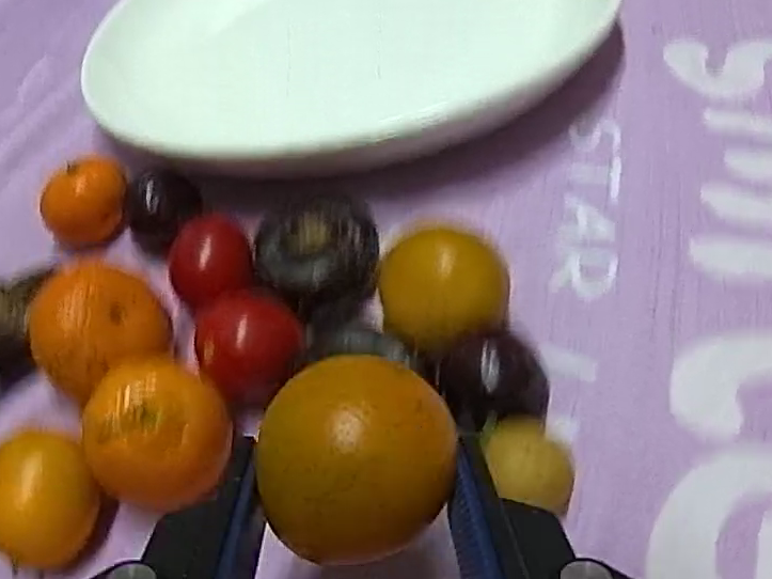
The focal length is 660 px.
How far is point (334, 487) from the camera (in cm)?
9.8
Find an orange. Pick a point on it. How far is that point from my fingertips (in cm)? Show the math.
Where the fingertips would meet: pixel (367, 470), depth ≈ 12.9 cm
Orange: pixel (358, 460), depth ≈ 9.8 cm
Forward = object depth - fingertip depth = 9.8 - 12.9 = -3.1 cm
Right of the fingertips ≈ -0.2 cm
Down from the fingertips ≈ -1.0 cm
Straight-line distance = √(forward² + right² + down²) = √((-3.1)² + (-0.2)² + (-1.0)²) = 3.3 cm
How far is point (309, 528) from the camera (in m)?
0.100
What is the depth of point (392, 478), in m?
0.099
